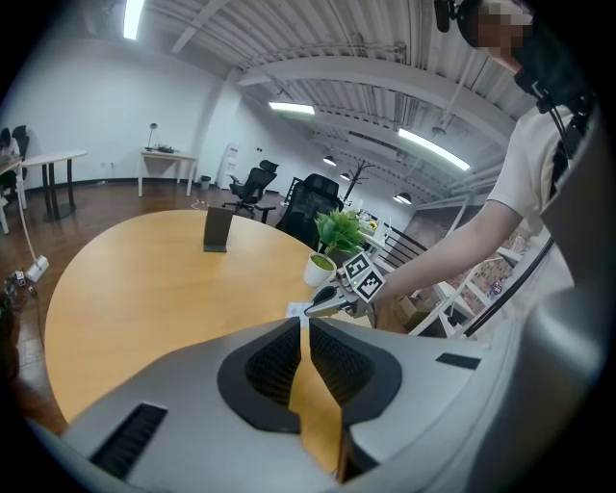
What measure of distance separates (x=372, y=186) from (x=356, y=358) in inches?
234.18

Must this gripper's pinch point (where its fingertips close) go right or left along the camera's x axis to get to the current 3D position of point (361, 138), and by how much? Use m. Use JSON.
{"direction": "right", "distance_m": 1.549}

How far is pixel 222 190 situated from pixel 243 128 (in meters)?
1.843

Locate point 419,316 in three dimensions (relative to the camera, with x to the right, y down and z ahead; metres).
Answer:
(1.653, 1.082, 1.625)

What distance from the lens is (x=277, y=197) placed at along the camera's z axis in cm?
505.4

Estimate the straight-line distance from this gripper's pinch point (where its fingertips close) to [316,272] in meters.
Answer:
0.392

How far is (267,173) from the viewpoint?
7.300ft

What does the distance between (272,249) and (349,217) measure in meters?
0.363

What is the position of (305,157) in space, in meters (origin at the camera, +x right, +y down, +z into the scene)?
(0.062, -3.621, 5.746)

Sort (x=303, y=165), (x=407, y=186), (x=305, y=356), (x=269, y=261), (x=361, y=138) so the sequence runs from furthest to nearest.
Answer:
1. (x=303, y=165)
2. (x=407, y=186)
3. (x=361, y=138)
4. (x=269, y=261)
5. (x=305, y=356)

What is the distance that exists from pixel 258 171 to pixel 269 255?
1985 millimetres

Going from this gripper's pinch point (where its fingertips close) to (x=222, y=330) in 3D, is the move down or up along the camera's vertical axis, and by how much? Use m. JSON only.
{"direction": "down", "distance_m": 0.147}

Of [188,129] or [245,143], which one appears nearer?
[188,129]

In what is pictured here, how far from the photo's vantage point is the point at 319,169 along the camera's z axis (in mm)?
5609

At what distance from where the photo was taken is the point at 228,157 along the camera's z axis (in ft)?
10.456

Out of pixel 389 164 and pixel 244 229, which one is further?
pixel 389 164

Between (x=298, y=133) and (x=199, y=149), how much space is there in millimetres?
3826

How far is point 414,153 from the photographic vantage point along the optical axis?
2.567 metres

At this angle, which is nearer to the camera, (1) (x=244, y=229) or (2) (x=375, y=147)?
(1) (x=244, y=229)

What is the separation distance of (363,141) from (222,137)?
12.106 feet

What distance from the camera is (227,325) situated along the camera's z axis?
0.284 m

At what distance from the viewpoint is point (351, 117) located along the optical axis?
2.916m

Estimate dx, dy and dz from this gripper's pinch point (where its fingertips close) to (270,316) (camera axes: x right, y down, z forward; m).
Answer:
(-0.097, 0.148, 0.248)

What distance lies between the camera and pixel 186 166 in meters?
2.593

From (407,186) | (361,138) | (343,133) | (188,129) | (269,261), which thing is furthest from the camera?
(407,186)

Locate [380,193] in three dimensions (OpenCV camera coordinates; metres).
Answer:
(2.880, -1.819, 4.946)

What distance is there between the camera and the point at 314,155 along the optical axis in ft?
18.846
